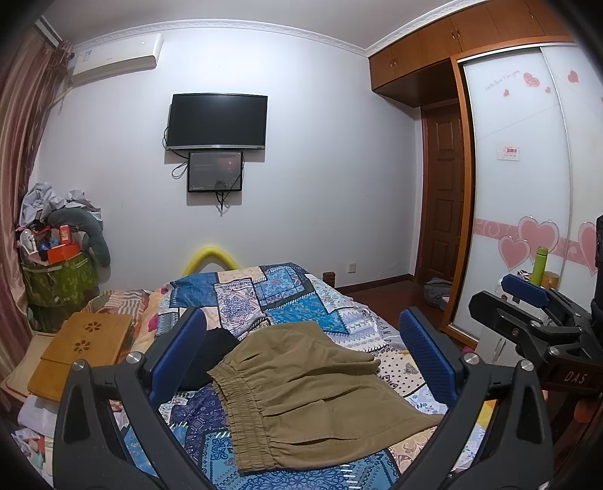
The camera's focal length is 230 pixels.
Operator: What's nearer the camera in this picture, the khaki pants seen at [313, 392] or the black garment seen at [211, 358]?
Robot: the khaki pants
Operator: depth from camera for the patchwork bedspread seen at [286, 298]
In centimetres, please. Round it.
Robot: 91 centimetres
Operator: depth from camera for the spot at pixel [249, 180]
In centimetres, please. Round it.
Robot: 165 centimetres
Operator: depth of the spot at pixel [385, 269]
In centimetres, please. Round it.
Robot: 239 centimetres
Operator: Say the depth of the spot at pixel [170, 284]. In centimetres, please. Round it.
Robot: 93 centimetres
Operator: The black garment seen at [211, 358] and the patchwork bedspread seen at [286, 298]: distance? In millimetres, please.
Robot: 413 millimetres
